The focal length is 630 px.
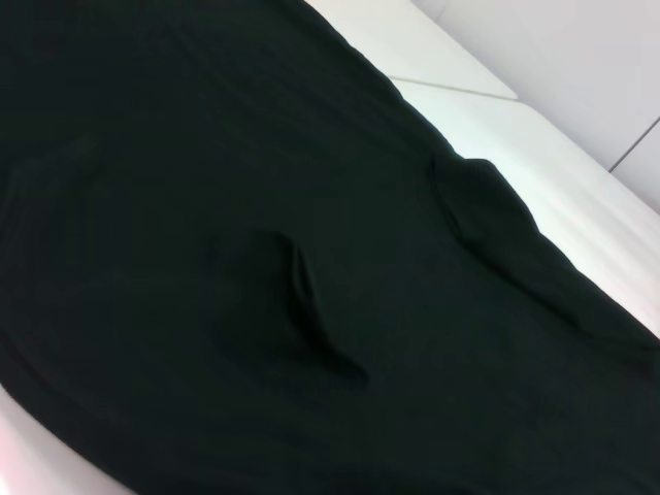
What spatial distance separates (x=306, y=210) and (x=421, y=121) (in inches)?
10.67

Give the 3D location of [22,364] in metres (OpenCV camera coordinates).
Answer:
(-0.102, 0.039, 0.216)

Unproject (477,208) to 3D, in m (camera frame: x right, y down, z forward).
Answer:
(0.129, -0.036, 0.525)

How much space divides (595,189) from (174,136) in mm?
615

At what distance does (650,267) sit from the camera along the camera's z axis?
677mm

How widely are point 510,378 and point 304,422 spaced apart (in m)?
0.161

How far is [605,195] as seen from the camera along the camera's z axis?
81.0 cm

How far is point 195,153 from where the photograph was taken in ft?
1.217

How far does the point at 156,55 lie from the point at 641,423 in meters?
0.405

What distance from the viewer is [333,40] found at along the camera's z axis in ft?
2.149

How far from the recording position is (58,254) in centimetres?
25.9

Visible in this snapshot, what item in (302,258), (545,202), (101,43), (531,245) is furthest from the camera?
(545,202)

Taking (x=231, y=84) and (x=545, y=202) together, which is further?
(x=545, y=202)

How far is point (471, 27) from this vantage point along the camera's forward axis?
1051 mm

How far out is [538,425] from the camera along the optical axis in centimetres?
34.8

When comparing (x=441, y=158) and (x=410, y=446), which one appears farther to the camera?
(x=441, y=158)

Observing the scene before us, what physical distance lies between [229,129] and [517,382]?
24.0 cm

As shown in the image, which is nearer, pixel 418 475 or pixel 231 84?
pixel 418 475

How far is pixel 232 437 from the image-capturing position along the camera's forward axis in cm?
23.6

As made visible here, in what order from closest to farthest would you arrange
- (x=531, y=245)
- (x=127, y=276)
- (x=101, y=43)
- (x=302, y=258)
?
1. (x=127, y=276)
2. (x=302, y=258)
3. (x=101, y=43)
4. (x=531, y=245)

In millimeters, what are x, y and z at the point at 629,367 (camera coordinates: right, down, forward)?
(218, 83, 452)

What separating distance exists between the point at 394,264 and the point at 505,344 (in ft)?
0.280

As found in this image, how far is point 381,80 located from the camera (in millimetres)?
640
